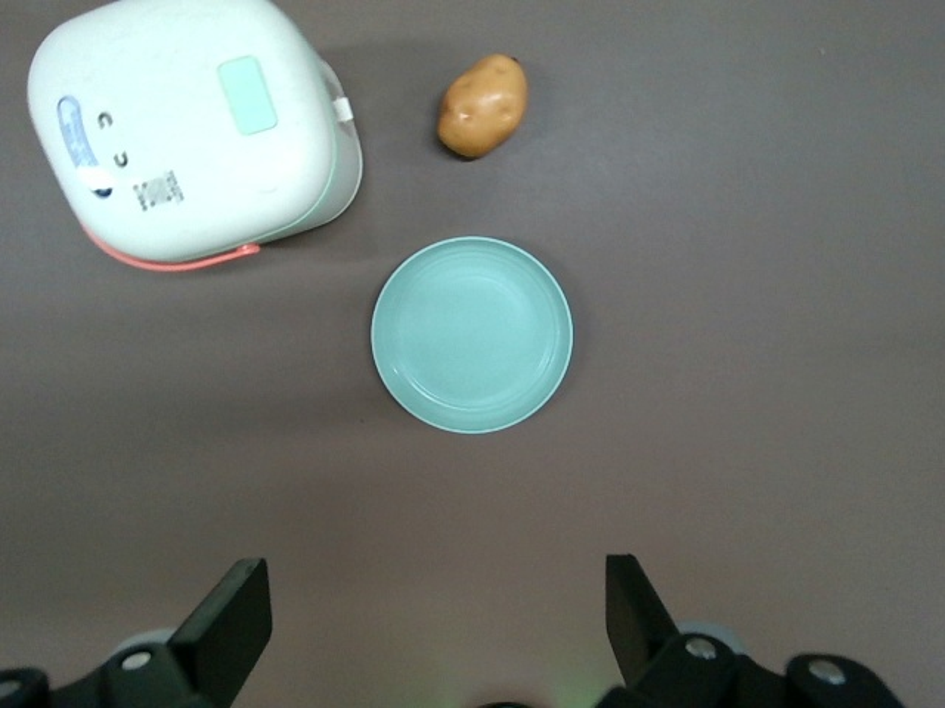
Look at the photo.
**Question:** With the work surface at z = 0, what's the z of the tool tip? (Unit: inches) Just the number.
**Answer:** 17.1

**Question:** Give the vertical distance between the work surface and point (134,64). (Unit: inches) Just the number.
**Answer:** 7.3

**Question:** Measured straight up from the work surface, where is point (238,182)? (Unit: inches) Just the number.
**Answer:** 7.2

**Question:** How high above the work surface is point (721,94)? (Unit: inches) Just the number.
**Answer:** 0.0

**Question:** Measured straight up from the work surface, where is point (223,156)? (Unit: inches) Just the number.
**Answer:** 7.3

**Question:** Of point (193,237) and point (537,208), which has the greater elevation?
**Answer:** point (193,237)

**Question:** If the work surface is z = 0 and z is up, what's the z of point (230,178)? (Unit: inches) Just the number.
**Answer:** 7.2

